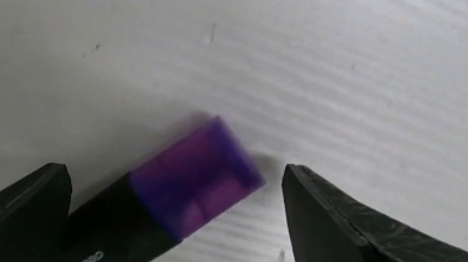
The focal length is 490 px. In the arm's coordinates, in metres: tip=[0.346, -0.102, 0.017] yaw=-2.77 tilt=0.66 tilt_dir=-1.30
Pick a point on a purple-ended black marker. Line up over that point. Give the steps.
Purple-ended black marker: at (167, 214)
Going straight down, the gripper lands at: (174, 174)
Gap right in the image ≈ -0.003 m
Gap up in the image ≈ -0.010 m
Image right, in the arm's axes = (cos(yaw), sin(yaw)) = (cos(-2.77), sin(-2.77)) = (-0.932, -0.363)
Image up, in the arm's axes = (-sin(yaw), cos(yaw)) = (0.363, -0.932)
Move = gap right × image right + gap up × image up = -0.003 × (-0.932, -0.363) + (-0.010) × (0.363, -0.932) = (-0.001, 0.010) m
Target = tip + move = (0.346, -0.102) + (-0.001, 0.010) = (0.345, -0.092) m
Length of the move = √((-0.001)² + 0.010²) = 0.010 m
Already lined up (within 0.02 m)? 0.010 < 0.02, so yes
